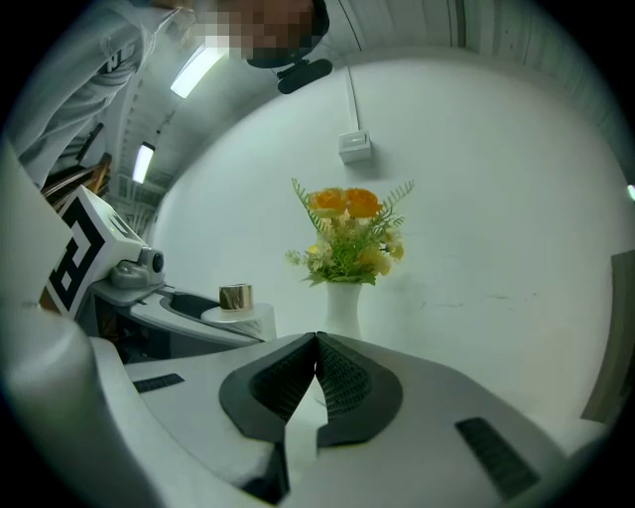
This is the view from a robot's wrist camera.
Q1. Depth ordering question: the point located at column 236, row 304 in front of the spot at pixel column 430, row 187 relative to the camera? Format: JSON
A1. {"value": true}

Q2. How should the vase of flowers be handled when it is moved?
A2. Grasp the vase gently by its body and keep it level so that the flowers are not disturbed.

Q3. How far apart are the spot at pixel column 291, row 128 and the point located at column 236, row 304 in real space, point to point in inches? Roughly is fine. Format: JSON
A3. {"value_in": 29}

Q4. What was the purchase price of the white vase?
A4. The photo cannot show that.

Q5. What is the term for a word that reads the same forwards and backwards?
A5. A palindrome.

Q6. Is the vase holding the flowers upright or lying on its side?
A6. It is upright.

